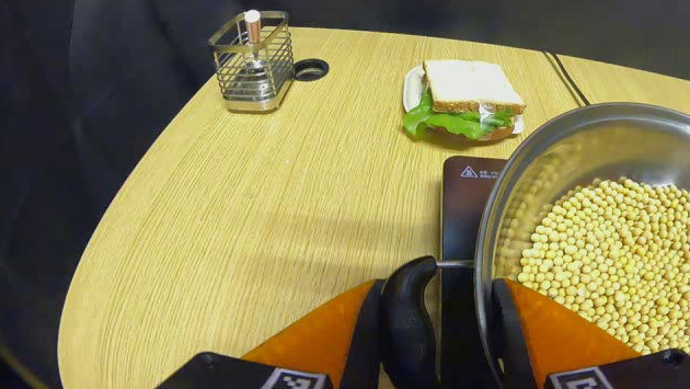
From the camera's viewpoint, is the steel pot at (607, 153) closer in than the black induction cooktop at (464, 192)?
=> yes
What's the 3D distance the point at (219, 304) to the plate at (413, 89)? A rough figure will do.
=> 35 cm
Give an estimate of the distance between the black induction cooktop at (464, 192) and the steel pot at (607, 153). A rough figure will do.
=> 11 cm
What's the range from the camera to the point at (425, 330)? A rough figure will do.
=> 12 cm
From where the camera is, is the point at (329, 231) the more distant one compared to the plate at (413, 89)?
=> no
